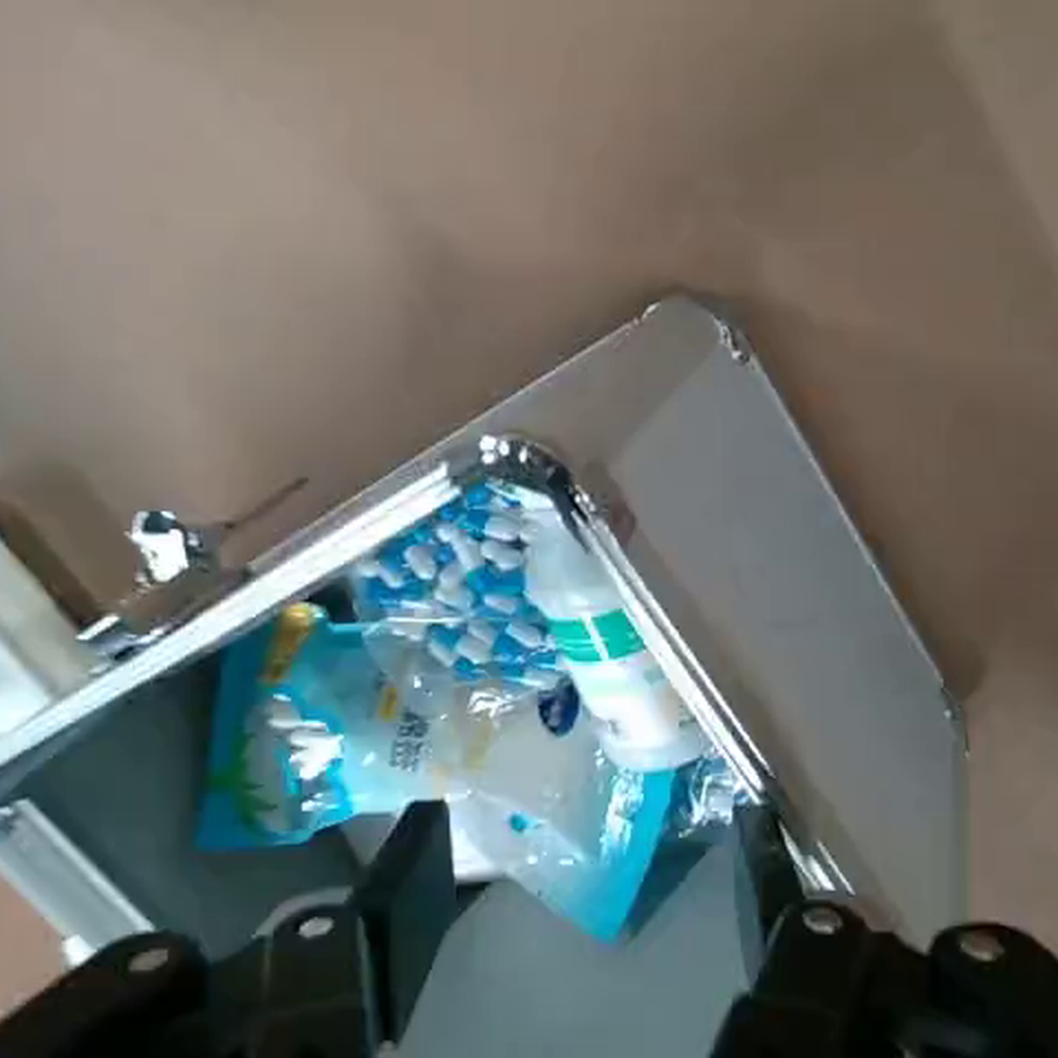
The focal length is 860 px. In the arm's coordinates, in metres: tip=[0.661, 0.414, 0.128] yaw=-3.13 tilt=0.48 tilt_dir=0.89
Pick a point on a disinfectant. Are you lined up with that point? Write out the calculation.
Disinfectant: at (611, 662)
Going straight down, the gripper lands at: (748, 531)
Error right in the image: about -0.024 m
Error up in the image: about -0.015 m
Image right, in the arm's axes = (cos(yaw), sin(yaw)) = (cos(-3.13), sin(-3.13)) = (-1.000, -0.012)
Image up, in the arm's axes = (-sin(yaw), cos(yaw)) = (0.012, -1.000)
Move = error right * image right + error up * image up = -0.024 * (-1.000, -0.012) + (-0.015) * (0.012, -1.000) = (0.024, 0.015) m
Goal = tip + move = (0.661, 0.414) + (0.024, 0.015) = (0.685, 0.429) m
Length of the move = sqrt(0.024^2 + 0.015^2) = 0.028 m
Lined up (within 0.02 m)? 0.028 >= 0.02, so no
